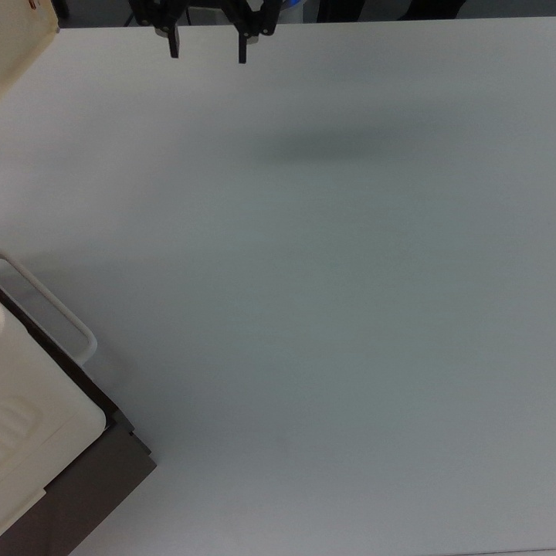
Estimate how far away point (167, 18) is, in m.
0.63
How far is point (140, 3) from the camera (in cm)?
61.4
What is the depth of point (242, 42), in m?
0.66
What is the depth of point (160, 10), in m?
0.64
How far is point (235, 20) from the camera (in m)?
0.62
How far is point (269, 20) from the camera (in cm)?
62.9
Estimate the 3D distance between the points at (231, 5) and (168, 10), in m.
0.06
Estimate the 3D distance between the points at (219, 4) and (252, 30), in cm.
4.7
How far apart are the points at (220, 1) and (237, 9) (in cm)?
2.0
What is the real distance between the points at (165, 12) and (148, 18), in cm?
2.2
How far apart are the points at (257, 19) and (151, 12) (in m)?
0.10
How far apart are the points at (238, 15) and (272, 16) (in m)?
0.03
